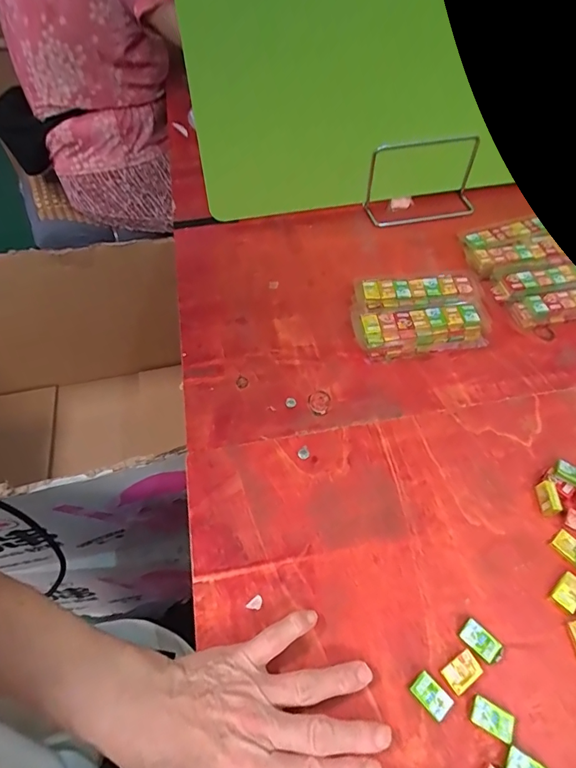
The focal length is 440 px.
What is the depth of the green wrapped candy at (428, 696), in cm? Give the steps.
Edges: (415, 679), (447, 713)
Physical size ≈ 3.2 cm
Size in pixels = √((447 − 415)² + (713 − 679)²) = 47 px
Distance from the camera = focal length × physical size ÷ size in pixels = 440 × 3.2 ÷ 47 = 30.0 cm
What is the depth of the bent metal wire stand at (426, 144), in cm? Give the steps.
Edges: (362, 206), (473, 206)
Physical size ≈ 15.0 cm
Size in pixels = 473 − 362 = 111 px
Distance from the camera = focal length × physical size ÷ size in pixels = 440 × 15.0 ÷ 111 = 59.5 cm
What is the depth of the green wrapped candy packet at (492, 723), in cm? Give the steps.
Edges: (472, 705), (514, 731)
Physical size ≈ 3.2 cm
Size in pixels = √((514 − 472)² + (731 − 705)²) = 49 px
Distance from the camera = focal length × physical size ÷ size in pixels = 440 × 3.2 ÷ 49 = 28.7 cm
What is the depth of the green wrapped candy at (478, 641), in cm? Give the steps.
Edges: (463, 625), (500, 658)
Physical size ≈ 3.6 cm
Size in pixels = √((500 − 463)² + (658 − 625)²) = 50 px
Distance from the camera = focal length × physical size ÷ size in pixels = 440 × 3.6 ÷ 50 = 31.7 cm
